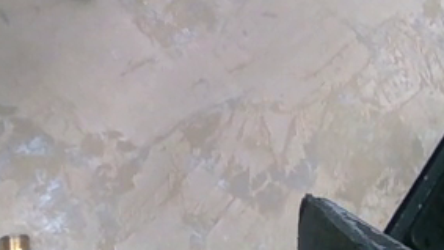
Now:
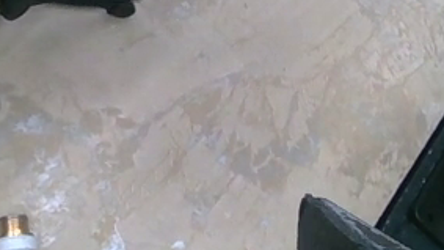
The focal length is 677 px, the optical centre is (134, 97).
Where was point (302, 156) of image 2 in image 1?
[299, 180]
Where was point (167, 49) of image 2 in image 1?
[167, 74]
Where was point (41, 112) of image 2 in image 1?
[43, 134]
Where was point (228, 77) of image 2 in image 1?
[227, 102]
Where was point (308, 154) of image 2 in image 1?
[305, 179]
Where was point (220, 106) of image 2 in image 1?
[219, 130]
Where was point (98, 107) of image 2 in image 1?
[99, 130]
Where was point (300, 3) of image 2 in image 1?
[298, 31]
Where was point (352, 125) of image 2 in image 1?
[349, 150]
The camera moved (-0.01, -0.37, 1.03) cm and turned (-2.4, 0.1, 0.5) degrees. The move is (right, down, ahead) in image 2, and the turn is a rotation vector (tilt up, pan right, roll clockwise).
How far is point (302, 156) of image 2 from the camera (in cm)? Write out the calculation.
Same point in image 1: (299, 180)
Lens distortion: small
Without the rotation = (299, 180) rotated by (2.4, -0.1, -0.5) degrees = (298, 150)
Disparity in y = 150 - 156 = -6 px, too small to triangulate
Depth by eye ≈ 53.1 cm
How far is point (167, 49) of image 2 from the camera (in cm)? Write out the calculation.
Same point in image 1: (167, 74)
Lens distortion: small
Without the rotation = (167, 74) rotated by (2.4, -0.1, -0.5) degrees = (166, 45)
Disparity in y = 45 - 49 = -4 px, too small to triangulate
Depth by eye ≈ 53.3 cm
